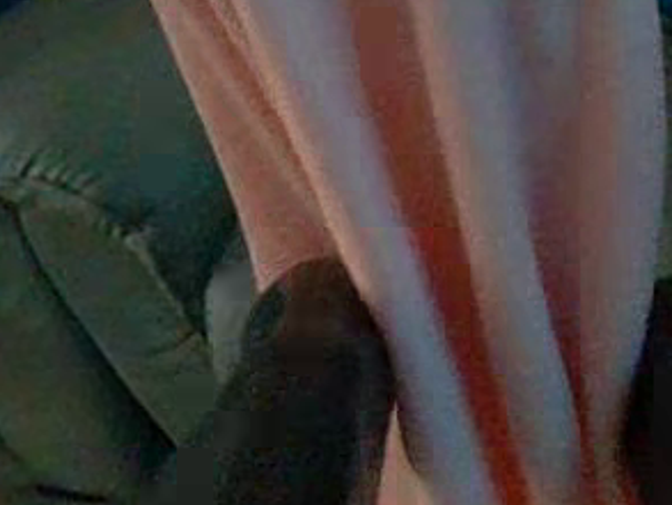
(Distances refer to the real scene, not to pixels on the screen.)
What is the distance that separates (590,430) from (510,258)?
18 mm

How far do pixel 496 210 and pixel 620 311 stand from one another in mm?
14

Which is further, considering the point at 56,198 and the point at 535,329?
the point at 56,198

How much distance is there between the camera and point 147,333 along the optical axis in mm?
841

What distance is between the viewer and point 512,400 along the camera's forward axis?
8.1cm

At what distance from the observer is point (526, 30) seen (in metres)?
0.074

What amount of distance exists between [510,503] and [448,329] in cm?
2.0

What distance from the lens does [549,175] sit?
0.253ft

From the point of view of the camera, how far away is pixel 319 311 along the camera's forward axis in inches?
3.06

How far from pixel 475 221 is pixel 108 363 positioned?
3.007 feet

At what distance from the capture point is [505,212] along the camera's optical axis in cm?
7.7

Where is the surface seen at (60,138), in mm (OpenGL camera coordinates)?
(-217, 90, -756)

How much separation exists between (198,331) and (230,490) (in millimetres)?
741

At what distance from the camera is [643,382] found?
75 mm

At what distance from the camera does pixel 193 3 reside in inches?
3.36

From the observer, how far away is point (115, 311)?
0.845m

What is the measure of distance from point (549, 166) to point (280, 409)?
30mm

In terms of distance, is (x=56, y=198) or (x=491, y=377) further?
(x=56, y=198)

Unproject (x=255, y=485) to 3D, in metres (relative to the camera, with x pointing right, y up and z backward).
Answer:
(-0.005, -0.016, -0.062)

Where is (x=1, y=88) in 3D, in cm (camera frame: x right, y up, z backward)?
(-28.9, 14.3, -83.3)
